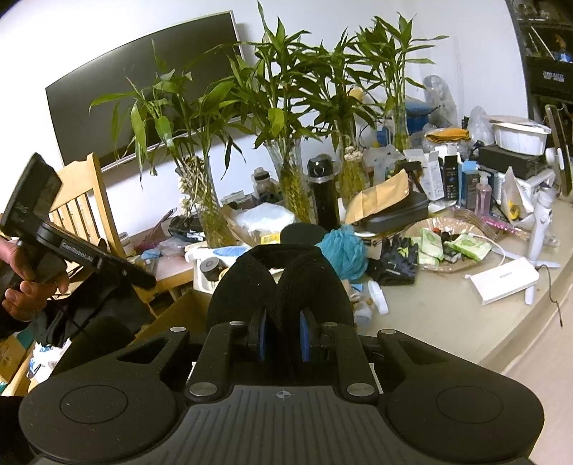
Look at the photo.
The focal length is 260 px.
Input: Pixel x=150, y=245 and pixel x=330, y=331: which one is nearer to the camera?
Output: pixel x=330, y=331
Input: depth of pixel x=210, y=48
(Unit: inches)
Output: 35.2 inches
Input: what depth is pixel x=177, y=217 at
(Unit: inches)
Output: 39.2 inches
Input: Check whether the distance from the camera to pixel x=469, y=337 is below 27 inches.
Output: yes
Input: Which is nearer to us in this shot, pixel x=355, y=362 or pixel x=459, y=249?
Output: pixel x=355, y=362
